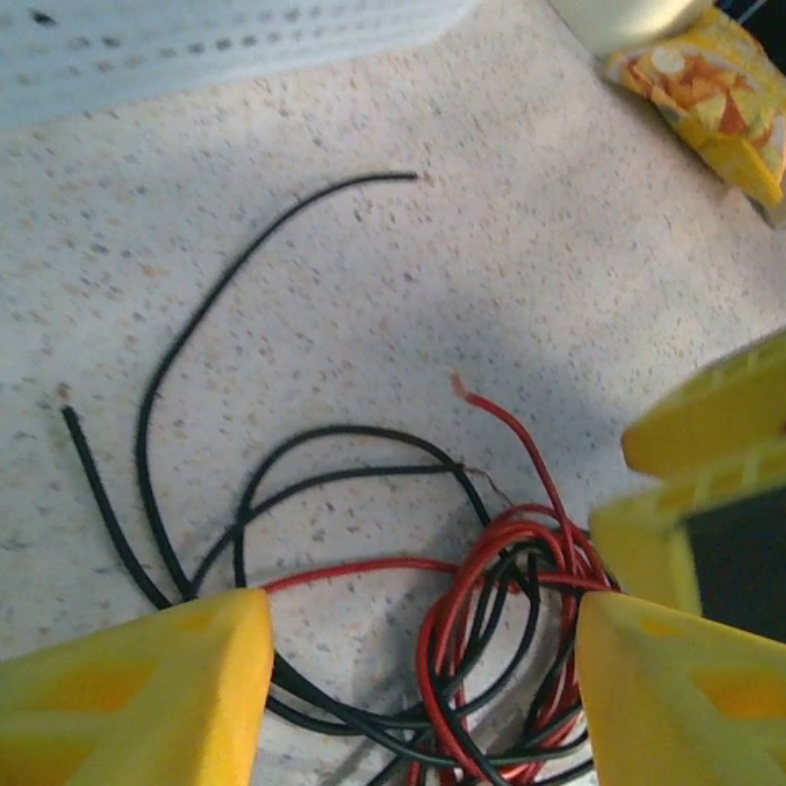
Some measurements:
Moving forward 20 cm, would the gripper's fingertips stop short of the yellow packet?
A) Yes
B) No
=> A) Yes
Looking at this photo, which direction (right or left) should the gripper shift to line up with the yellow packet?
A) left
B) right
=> B) right
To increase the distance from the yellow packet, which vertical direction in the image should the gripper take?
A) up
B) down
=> B) down
